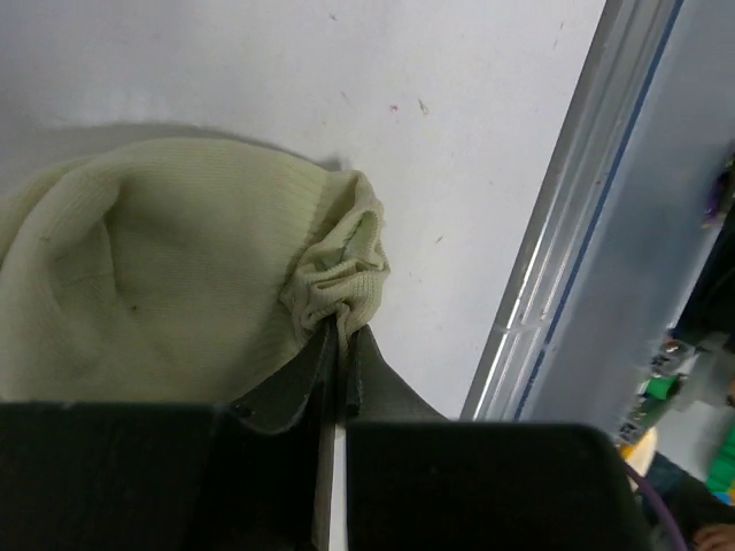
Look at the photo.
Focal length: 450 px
[request] Looking at this photo, what's the depth of pixel (303, 270)?
[reply] 13.7 cm, roughly.
[request] What distance is pixel (392, 60) from the camera at?
[reply] Roughly 14.3 cm from the viewpoint.
[request] Estimate the distance from the camera to pixel (426, 177).
[reply] It's roughly 17.5 cm from the lens.
[request] Pixel (296, 317) is it farther from camera than pixel (710, 145)?
[reply] No
